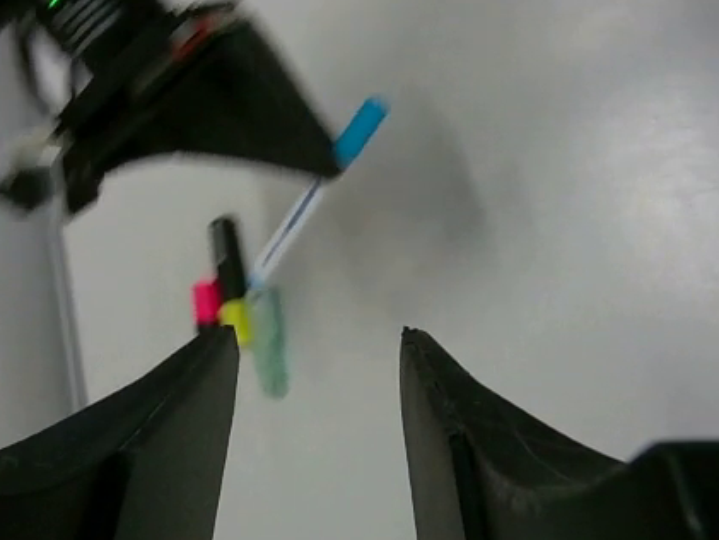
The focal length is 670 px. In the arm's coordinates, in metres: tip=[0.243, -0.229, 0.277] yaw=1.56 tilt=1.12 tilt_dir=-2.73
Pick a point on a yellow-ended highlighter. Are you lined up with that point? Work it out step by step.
Yellow-ended highlighter: pixel (224, 228)
Going straight down, the gripper lands at: (658, 330)
Offset right in the picture: about -0.319 m
Offset up in the picture: about 0.084 m
Picture right, in the arm's axes = (cos(yaw), sin(yaw)) = (cos(1.56), sin(1.56)) = (0.011, 1.000)
Picture up, in the arm's axes = (-sin(yaw), cos(yaw)) = (-1.000, 0.011)
Move = offset right * picture right + offset up * picture up = -0.319 * (0.011, 1.000) + 0.084 * (-1.000, 0.011) = (-0.088, -0.318) m
Target = tip + move = (0.243, -0.229) + (-0.088, -0.318) = (0.155, -0.547) m
Distance to move = sqrt((-0.088)^2 + (-0.318)^2) = 0.330 m
Lined up (within 0.02 m)? 0.330 >= 0.02, so no
